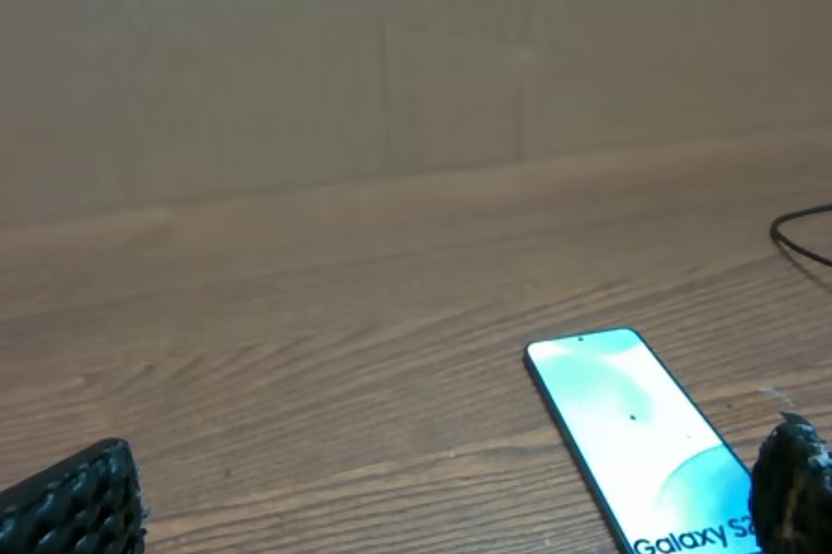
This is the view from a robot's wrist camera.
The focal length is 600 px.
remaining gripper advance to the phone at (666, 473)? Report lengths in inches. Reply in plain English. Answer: In the gripper's forward direction, the gap from the tips to the phone at (666, 473) measures 5.7 in.
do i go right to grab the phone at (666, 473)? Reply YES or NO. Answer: YES.
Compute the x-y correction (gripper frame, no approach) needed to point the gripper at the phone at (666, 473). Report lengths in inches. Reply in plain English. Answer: Aligning the claw with the phone at (666, 473) in the tool frame takes 4.5 in to the right and 5.8 in down.
